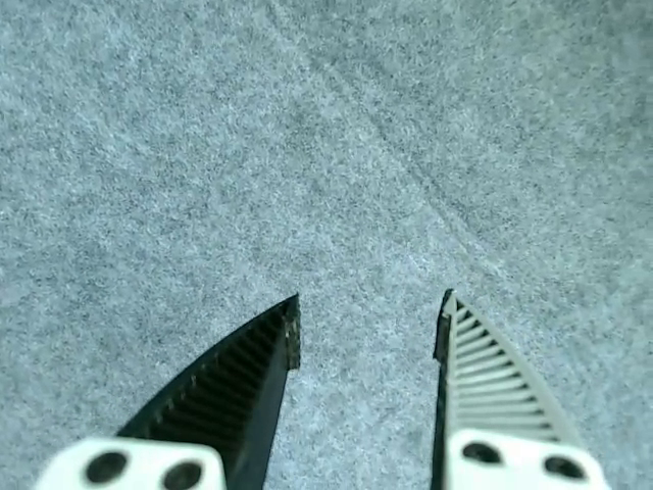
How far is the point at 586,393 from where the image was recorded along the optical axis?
22.6 cm

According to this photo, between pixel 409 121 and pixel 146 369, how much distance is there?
0.16 m

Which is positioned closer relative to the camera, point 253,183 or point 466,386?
point 466,386

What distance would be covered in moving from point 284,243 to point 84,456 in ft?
0.45

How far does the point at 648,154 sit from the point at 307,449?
0.21 metres

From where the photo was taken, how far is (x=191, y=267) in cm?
20.5

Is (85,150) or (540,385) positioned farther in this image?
(85,150)

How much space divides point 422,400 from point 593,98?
0.503 ft

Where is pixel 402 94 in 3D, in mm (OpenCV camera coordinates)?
(31, -62, 187)

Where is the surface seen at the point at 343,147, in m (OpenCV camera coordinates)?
(0.007, -0.041, 0.192)

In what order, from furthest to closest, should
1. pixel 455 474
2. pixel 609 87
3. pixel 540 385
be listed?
pixel 609 87
pixel 540 385
pixel 455 474

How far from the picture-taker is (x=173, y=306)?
0.688 feet

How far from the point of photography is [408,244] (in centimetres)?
20.4

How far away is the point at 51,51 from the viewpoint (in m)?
0.18

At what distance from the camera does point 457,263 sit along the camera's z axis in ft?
0.68

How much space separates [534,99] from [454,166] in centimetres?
4.1

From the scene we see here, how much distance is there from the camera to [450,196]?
0.20 metres

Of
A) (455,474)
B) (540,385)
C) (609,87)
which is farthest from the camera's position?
(609,87)

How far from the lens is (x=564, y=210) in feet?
0.66

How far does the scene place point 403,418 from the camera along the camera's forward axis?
0.23 metres

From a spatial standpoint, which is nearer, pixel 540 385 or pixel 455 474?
pixel 455 474

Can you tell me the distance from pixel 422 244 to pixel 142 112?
0.13 metres

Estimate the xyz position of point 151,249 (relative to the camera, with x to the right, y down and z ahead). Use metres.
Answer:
(-0.077, 0.001, 0.202)
